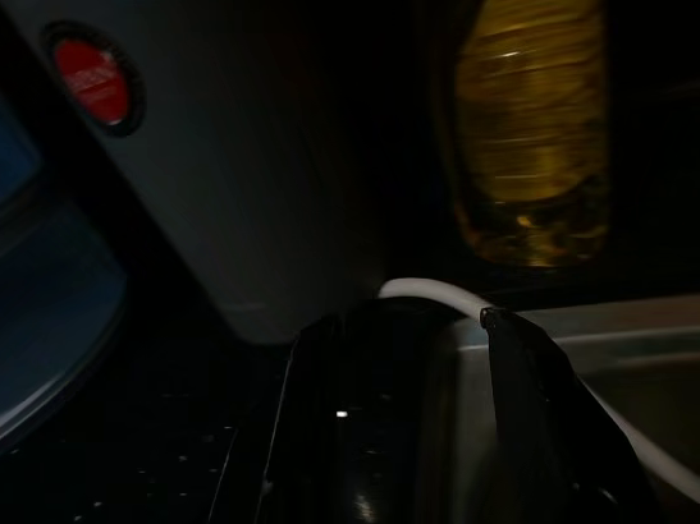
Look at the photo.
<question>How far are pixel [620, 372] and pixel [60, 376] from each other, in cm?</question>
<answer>31 centimeters.</answer>
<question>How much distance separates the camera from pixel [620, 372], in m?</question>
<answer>0.25 meters.</answer>
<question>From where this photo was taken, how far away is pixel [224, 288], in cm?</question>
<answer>27 centimeters.</answer>
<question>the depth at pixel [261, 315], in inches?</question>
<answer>11 inches.</answer>
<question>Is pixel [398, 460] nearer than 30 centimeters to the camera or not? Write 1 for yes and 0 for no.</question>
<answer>1</answer>
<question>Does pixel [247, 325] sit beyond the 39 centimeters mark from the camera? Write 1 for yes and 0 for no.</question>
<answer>0</answer>
